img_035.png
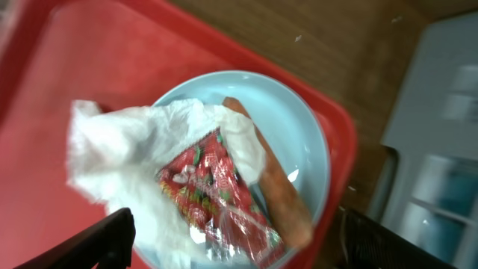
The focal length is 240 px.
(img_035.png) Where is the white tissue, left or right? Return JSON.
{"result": "left"}
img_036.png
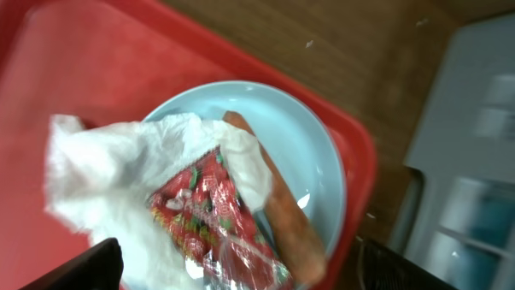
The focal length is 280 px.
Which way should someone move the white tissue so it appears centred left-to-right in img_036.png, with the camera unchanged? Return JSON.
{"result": "right"}
